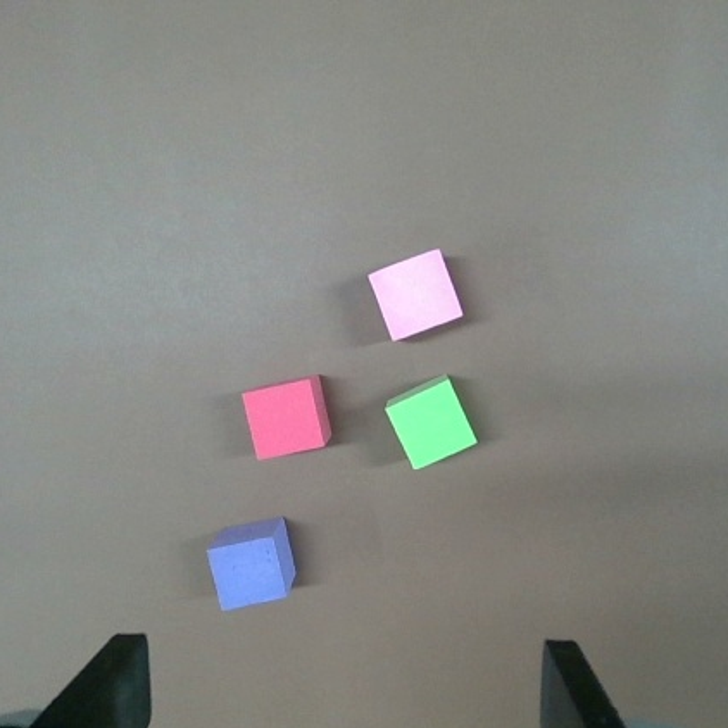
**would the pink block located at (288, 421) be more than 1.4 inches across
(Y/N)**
Y

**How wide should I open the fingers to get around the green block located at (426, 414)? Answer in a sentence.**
That'd be about 2.3 inches.

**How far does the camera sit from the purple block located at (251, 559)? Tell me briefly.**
23.5 inches, roughly.

